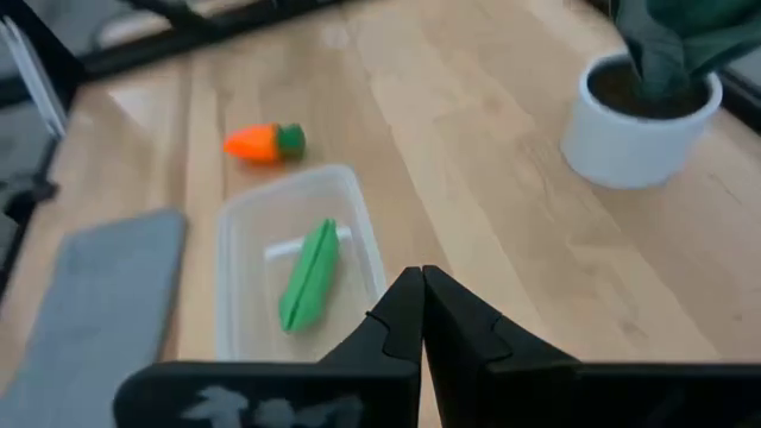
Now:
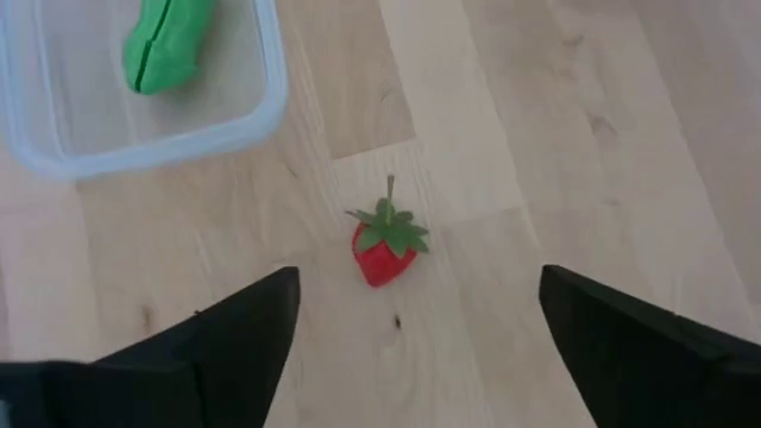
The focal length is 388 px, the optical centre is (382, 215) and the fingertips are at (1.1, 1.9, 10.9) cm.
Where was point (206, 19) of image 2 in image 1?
[330, 276]
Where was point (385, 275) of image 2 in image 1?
out of view
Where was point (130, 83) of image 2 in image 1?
[283, 328]
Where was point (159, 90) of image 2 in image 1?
[295, 332]
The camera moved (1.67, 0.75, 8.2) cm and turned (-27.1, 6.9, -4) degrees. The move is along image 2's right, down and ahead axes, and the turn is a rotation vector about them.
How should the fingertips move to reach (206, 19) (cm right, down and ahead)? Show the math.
Same point in image 1: (330, 276)
Lens distortion: small
Corrected for the turn = (330, 276) rotated by (27.1, -6.9, 4) degrees = (280, 81)
Shift in x = 280 - 206 = 74 px
Pixels from centre = 280 - 382 = -102 px
Depth = (focal length * move right - pixels from centre * move ahead) / shift = (388 * 1.67 - (-102) * 8.2) / 74 = (647.96 - (-836.4)) / 74 = 1484.36 / 74 = 20.1 cm
Right of the camera ~ -9.2 cm
Down from the camera ~ -10.3 cm
From the fingertips = (right, down, depth) - fingertips = (-9.2, -10.3, 20.1) - (1.1, 1.9, 10.9) = (-10.3, -12.2, 9.2) cm
Would the fingertips close on that exact spot? no
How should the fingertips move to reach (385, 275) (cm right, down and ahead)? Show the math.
Same point in image 1: out of view, so can't triangulate
Depth ~ 18.1 cm
Right of the camera = (x - centre x) * depth / focal length = (385 - 382) * 18.1 / 388 = 0.1 cm
Down from the camera = (y - centre y) * depth / focal length = (275 - 215) * 18.1 / 388 = 2.8 cm
From the fingertips = (right, down, depth) - fingertips = (0.1, 2.8, 18.1) - (1.1, 1.9, 10.9) = (-1.0, 0.9, 7.2) cm
Would the fingertips close on that exact spot? no
